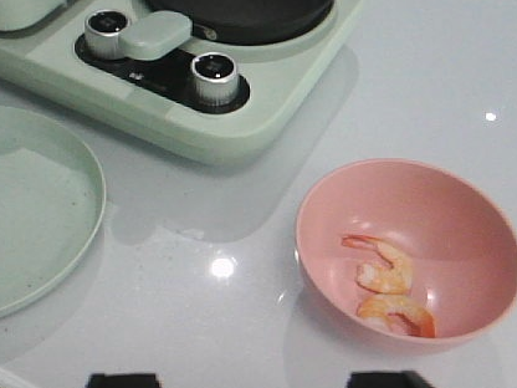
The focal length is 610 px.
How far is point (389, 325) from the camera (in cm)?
37.6
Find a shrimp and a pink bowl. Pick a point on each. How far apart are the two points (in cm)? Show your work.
Shrimp: at (388, 276), depth ~ 40.2 cm
Pink bowl: at (410, 204), depth ~ 41.0 cm
Gap across the image ~ 5.1 cm
Depth gap = 41.0 - 40.2 = 0.8 cm
Distance = sqrt(gap across the image**2 + depth gap**2) = sqrt(5.1**2 + 0.8**2) = 5.2 cm
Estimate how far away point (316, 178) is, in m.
0.467
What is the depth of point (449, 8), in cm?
61.4
